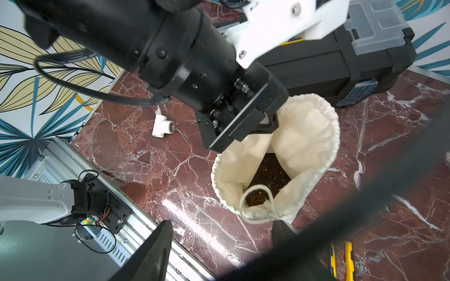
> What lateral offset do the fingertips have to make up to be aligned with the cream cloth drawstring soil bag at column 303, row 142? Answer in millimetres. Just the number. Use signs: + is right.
+97
